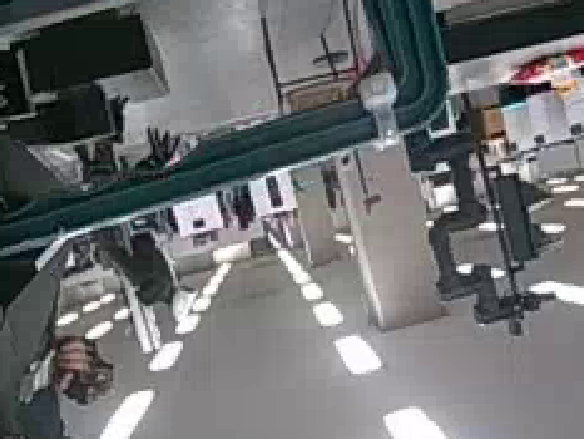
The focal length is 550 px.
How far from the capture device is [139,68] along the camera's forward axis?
243.1 cm

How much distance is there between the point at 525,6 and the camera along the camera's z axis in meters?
1.50

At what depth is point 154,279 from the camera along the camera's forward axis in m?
2.46

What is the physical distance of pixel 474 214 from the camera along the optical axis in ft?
5.86

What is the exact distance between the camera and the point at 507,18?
56.72 inches

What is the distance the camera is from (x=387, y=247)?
5.71 metres

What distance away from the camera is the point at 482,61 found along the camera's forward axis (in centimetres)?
146.5

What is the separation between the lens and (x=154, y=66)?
252.7cm
